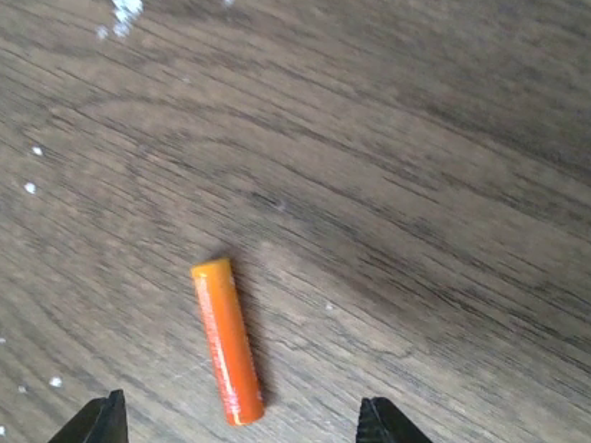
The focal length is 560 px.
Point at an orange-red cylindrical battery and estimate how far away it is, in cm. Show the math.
Pixel: (234, 367)
Opposite edges: (209, 262), (247, 423)
Size in the image = √((247 - 209)² + (423 - 262)²) = 165 px
Physical size ≈ 4.2 cm
Depth = focal length × physical size / size in the image = 560 × 4.2 / 165 = 14.3 cm
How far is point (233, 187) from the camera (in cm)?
15.2
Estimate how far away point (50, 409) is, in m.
0.18
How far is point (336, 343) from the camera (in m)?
0.14
